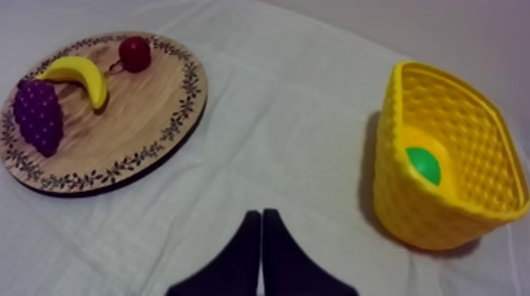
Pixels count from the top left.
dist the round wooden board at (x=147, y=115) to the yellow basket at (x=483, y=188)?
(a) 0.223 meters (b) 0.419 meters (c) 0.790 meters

b

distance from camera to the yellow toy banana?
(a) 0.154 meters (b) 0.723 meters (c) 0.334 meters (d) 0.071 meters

c

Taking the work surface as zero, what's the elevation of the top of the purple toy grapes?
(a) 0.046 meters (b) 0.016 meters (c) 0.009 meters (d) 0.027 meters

a

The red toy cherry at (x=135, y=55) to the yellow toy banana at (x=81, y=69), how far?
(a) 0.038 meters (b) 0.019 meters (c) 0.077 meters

c

